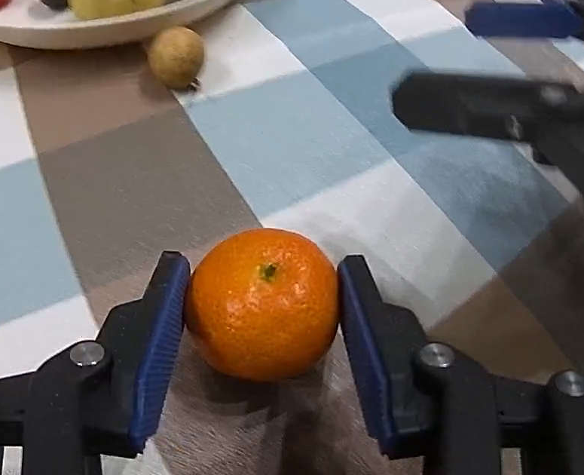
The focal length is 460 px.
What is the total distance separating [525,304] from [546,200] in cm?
7.0

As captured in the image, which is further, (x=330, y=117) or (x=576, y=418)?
(x=330, y=117)

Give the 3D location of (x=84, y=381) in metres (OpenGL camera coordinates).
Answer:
(-0.035, -0.027, -0.073)

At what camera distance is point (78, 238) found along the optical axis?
178 mm

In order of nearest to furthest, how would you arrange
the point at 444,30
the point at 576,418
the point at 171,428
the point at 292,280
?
the point at 576,418, the point at 292,280, the point at 171,428, the point at 444,30

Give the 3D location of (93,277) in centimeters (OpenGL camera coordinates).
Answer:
(-7.7, -1.8, -17.0)

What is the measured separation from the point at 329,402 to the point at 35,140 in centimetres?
17.8

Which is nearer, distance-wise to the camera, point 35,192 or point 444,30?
point 35,192

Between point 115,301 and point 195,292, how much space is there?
0.07 m

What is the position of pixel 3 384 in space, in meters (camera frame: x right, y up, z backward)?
(-0.053, -0.031, -0.073)

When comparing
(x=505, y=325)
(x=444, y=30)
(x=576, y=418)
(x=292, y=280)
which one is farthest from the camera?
(x=444, y=30)

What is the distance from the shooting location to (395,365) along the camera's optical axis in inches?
3.25

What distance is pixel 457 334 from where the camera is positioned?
178 millimetres

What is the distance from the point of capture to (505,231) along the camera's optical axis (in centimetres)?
21.1

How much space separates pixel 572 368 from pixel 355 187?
0.437 feet

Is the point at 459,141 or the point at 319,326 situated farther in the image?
the point at 459,141

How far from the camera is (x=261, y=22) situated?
275 millimetres

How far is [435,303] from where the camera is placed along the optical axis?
0.18 m

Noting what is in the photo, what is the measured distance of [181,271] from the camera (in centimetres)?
11.4

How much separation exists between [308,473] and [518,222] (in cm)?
15.5

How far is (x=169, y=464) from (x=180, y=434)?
0.01 meters

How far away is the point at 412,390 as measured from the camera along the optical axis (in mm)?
78

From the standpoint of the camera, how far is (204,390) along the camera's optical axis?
0.505 feet
